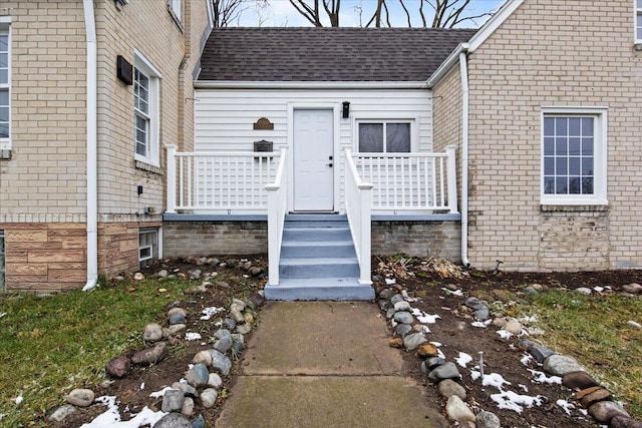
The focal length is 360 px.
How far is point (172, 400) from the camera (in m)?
2.097
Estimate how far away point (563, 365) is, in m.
2.617
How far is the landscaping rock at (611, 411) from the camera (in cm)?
212.5
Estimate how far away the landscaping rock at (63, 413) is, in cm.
204.1
